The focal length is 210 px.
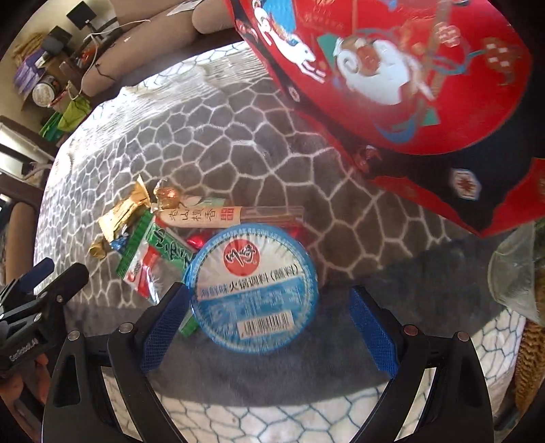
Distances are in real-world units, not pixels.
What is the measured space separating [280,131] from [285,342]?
0.169 metres

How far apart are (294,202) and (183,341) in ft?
0.493

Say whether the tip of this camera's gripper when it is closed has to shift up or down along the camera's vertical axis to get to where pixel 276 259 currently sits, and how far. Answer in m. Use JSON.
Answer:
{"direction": "up", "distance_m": 0.018}

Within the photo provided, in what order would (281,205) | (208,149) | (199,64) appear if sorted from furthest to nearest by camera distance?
1. (199,64)
2. (208,149)
3. (281,205)

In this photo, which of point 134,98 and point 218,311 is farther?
point 134,98

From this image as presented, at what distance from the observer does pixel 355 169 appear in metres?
0.156

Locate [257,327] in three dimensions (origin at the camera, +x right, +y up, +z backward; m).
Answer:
(-0.006, -0.056, -0.106)

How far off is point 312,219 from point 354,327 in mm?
87

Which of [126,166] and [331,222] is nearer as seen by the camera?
[331,222]

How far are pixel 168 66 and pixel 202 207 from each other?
0.353m

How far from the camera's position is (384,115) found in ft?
0.276

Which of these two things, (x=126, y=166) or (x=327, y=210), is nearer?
(x=327, y=210)

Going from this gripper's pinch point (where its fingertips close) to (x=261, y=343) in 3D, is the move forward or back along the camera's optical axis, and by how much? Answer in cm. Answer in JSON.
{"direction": "back", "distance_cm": 2.6}

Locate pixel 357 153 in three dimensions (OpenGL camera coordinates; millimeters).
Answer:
(64, 53, -136)

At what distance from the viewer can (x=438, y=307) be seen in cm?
11.7

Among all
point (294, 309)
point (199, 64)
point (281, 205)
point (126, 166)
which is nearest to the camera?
point (294, 309)

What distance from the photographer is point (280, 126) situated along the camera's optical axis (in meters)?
0.181

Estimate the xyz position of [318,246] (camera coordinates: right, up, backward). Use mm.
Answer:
(37, -15, -150)

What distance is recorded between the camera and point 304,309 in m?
0.104

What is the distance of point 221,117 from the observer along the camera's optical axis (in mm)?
199

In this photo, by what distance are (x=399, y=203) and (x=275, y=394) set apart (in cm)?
18.2

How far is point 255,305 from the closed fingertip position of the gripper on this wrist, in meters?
0.023

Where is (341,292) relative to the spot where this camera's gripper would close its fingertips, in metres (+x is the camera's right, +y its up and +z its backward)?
(0.051, -0.011, -0.009)

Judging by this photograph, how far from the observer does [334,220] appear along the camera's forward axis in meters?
0.152

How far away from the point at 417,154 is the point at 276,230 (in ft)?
0.287

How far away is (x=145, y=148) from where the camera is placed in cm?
21.4

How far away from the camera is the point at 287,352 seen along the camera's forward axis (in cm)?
13.5
